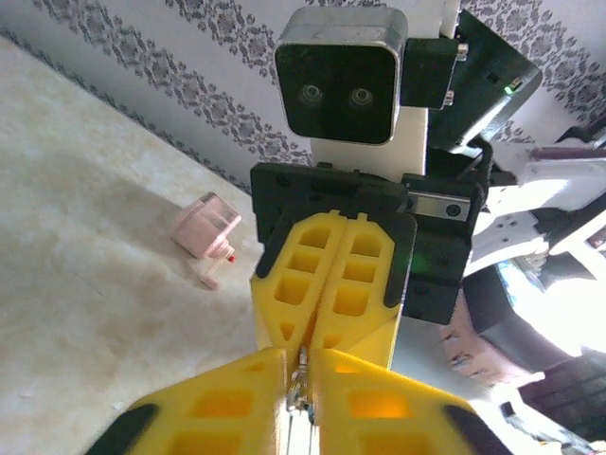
Seen from the camera, of the spot at pixel [381, 379] and the spot at pixel [116, 29] the further one is the spot at pixel [116, 29].
For the spot at pixel [579, 87] versus the spot at pixel [385, 56], closer to the camera is the spot at pixel [385, 56].
Comparing the spot at pixel [555, 236] and the spot at pixel [48, 47], the smaller distance from the camera belongs to the spot at pixel [555, 236].
The distance of the spot at pixel [116, 29] from the spot at pixel [271, 426] is about 72.5 centimetres.
distance from the spot at pixel [381, 379] to the spot at pixel [555, 236] is roughly 44.0 centimetres
Along the camera's viewing axis, the spot at pixel [271, 426] is 6.2 centimetres out.
The spot at pixel [579, 87] and the spot at pixel [48, 47] are 88.7 centimetres apart.
